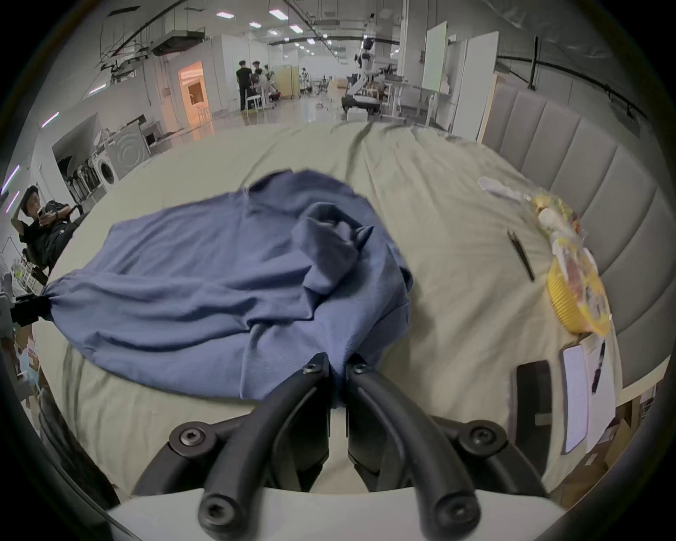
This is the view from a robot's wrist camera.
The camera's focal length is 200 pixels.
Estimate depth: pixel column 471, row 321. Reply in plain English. Close to 18.5 cm.
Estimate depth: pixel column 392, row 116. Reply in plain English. 276.5 cm, roughly.
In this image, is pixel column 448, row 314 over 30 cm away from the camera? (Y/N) N
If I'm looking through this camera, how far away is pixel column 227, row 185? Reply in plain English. 34.2 cm from the camera.
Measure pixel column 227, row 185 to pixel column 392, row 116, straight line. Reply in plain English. They're about 370.2 cm apart.
